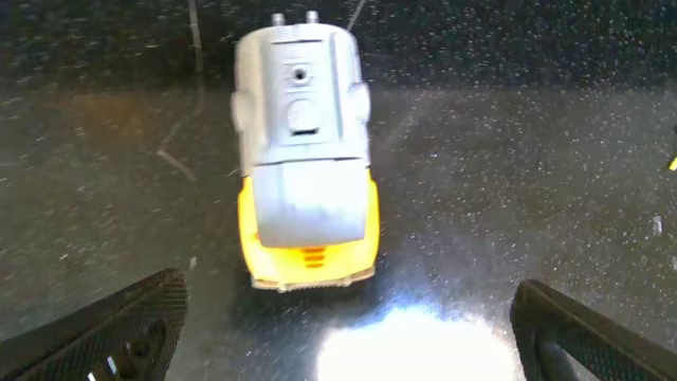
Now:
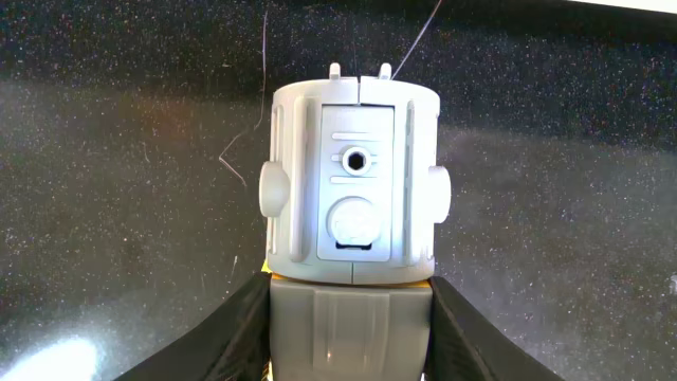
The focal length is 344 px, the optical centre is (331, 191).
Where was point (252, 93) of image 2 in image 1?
[187, 75]
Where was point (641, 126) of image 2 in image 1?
[612, 63]
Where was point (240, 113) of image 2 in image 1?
[176, 99]
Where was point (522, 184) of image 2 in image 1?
[494, 140]
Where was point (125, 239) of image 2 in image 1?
[63, 257]
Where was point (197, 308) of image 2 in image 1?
hidden
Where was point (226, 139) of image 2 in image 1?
[165, 129]
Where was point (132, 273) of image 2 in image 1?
[77, 293]
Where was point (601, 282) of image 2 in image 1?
[584, 233]
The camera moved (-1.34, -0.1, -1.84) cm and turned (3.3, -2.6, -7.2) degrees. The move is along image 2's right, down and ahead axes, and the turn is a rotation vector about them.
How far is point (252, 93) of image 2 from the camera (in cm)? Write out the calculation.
Same point in image 1: (187, 75)
Lens distortion: small
Without the rotation = (187, 75) rotated by (-3.3, 2.6, 7.2) degrees = (221, 83)
Shift in x = 221 - 252 = -31 px
Pixels from centre = 221 - 331 = -110 px
Depth = (focal length * move right - pixels from centre * move ahead) / shift = (344 * (-1.34) - (-110) * (-1.84)) / (-31) = (-460.96 - 202.4) / (-31) = -663.36 / (-31) = 21.4 cm
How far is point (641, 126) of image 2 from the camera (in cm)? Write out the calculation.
Same point in image 1: (612, 63)
Lens distortion: small
Without the rotation = (612, 63) rotated by (-3.3, 2.6, 7.2) degrees = (647, 118)
Shift in y = 118 - 126 = -8 px, too small to triangulate
Depth ≈ 22.1 cm
